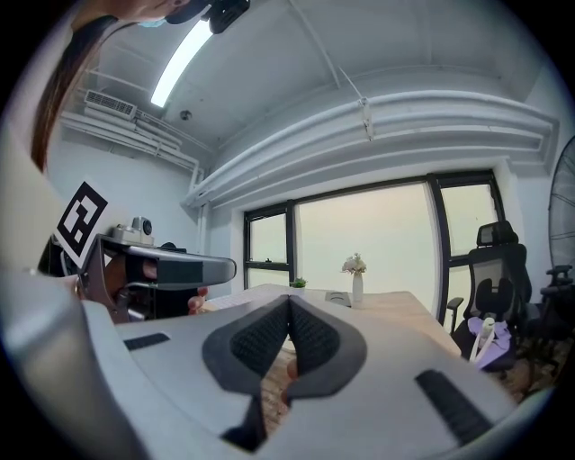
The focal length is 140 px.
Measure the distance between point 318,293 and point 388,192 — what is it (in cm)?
128.3

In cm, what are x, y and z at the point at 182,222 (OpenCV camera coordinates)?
(-199.6, -13.3, 220.9)

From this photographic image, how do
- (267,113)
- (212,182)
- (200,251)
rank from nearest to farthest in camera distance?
(212,182)
(267,113)
(200,251)

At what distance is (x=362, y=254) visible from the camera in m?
1.350

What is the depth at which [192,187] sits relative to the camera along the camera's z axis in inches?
82.88

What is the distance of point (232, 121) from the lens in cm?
192.4

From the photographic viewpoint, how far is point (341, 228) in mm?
1510

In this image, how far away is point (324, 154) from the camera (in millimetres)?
1228

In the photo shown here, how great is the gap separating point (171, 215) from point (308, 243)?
2.453m

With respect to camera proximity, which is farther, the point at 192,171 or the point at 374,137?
the point at 192,171

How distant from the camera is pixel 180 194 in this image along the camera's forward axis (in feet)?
7.221

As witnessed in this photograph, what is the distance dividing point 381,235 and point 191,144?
11.626ft

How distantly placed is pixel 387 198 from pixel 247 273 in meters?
2.247

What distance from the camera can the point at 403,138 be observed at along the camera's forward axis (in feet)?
2.783

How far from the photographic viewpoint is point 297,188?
4.870ft

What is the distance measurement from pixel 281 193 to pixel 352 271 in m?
1.163

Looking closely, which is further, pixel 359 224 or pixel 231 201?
pixel 231 201

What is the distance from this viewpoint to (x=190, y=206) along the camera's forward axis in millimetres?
2355

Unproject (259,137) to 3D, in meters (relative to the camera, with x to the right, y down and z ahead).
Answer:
(-0.425, -1.398, 1.795)

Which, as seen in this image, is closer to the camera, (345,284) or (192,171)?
(345,284)

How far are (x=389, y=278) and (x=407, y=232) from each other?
1.664ft

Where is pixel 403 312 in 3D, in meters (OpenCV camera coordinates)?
(0.621, 0.448, 0.526)

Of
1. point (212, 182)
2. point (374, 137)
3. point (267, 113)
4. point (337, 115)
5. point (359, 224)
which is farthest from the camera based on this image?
point (267, 113)
